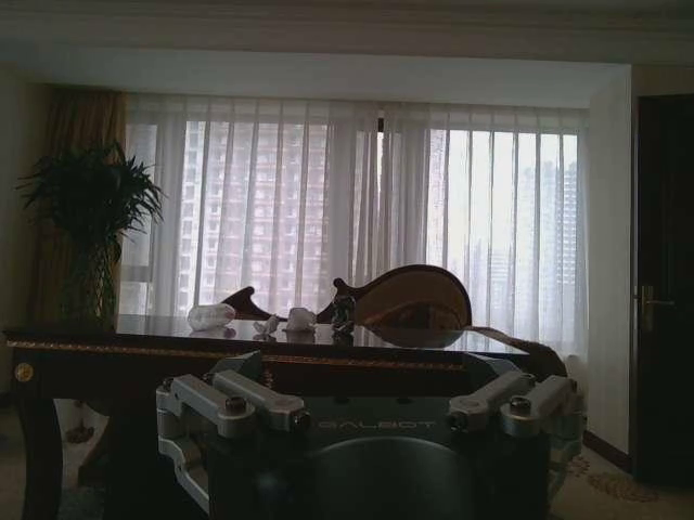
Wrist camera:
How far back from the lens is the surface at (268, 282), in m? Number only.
3.19
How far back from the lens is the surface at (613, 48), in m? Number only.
2.31
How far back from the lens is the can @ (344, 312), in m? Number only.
1.13
